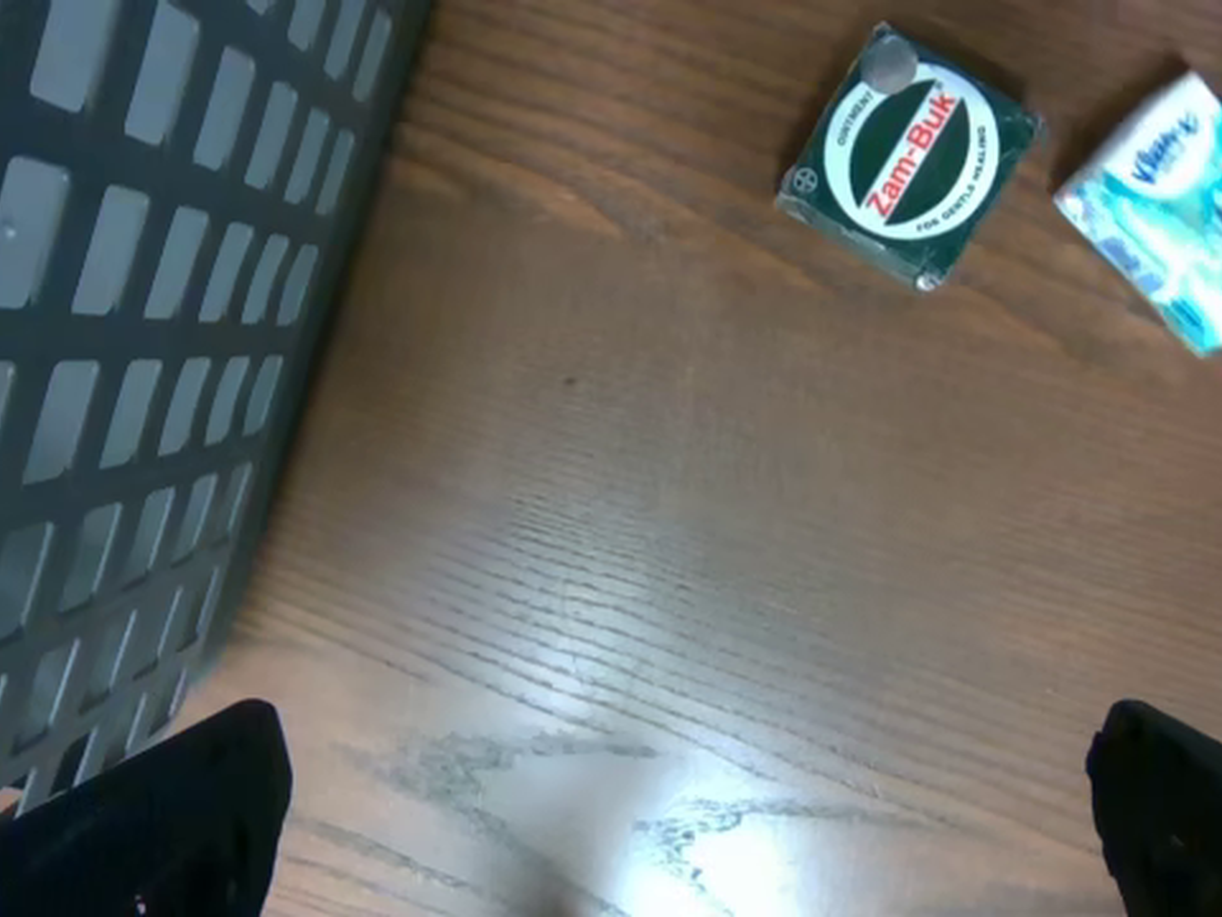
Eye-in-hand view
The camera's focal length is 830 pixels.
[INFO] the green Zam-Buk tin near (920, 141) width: 6.0 cm.
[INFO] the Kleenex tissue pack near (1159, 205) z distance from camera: 26.1 cm.
